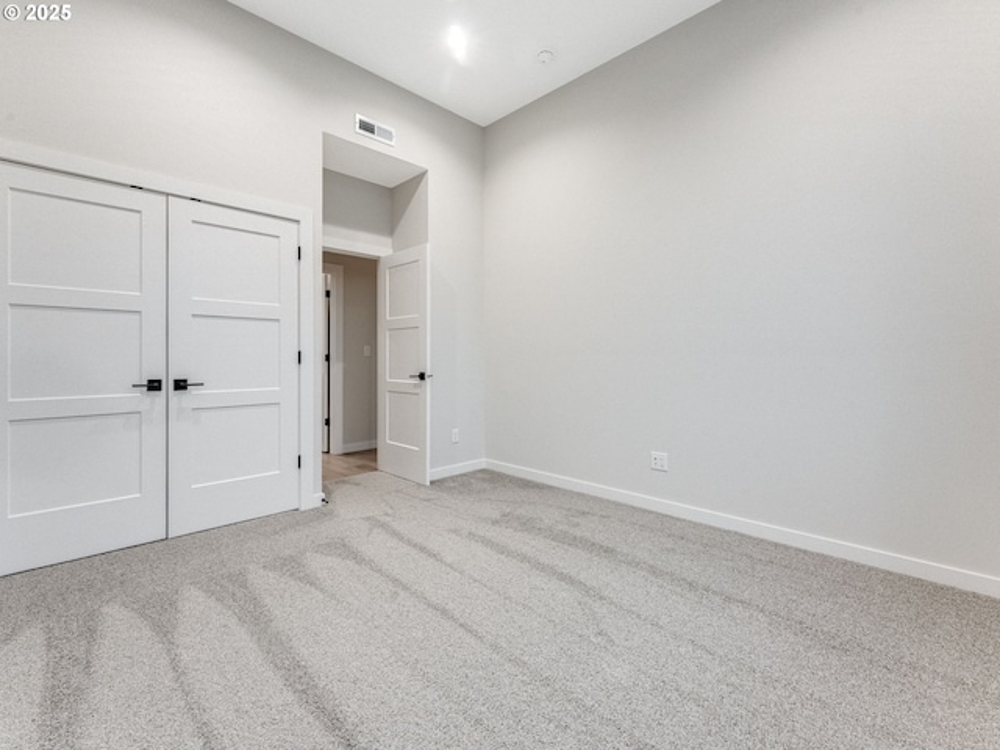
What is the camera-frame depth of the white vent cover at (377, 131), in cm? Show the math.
Edge pixels: (354, 122), (394, 138)
True size parallel to the image plane ≈ 35.1 cm
Apparent size = √((394 - 354)² + (138 - 122)²) = 43 px
Focal length ≈ 450 px
Distance from the camera = focal length · true size / apparent size = 450 · 35.1 / 43 = 367.3 cm
